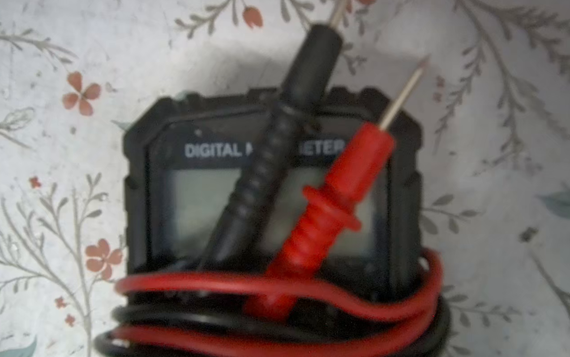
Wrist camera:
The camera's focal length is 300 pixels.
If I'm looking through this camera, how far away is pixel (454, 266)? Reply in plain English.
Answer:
Measured from the camera, pixel (454, 266) is 9.5 centimetres away.
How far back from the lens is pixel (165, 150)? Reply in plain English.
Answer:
The z-distance from the camera to pixel (165, 150) is 7.8 centimetres.
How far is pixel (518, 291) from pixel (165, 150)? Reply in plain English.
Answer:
Pixel (518, 291) and pixel (165, 150) sit about 11.2 centimetres from each other.
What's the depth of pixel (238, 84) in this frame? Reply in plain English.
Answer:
From the viewpoint of this photo, pixel (238, 84) is 9.5 centimetres away.
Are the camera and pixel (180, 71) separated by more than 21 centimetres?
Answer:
no
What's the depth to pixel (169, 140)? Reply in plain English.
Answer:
The range from the camera to pixel (169, 140) is 7.8 centimetres.
